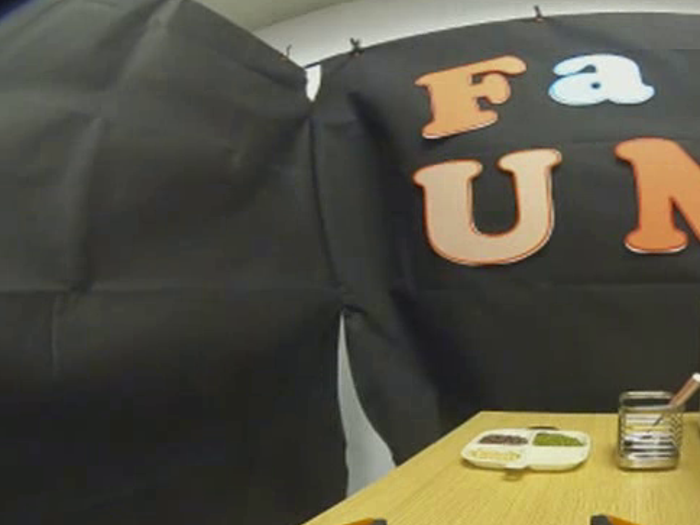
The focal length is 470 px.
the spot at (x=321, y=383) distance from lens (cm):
107
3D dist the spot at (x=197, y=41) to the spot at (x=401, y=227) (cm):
74
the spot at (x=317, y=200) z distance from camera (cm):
120
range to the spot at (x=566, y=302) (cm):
84
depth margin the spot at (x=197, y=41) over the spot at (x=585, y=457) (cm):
47
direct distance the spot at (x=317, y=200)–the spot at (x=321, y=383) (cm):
52
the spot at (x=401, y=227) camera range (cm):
111
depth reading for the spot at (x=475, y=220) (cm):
99
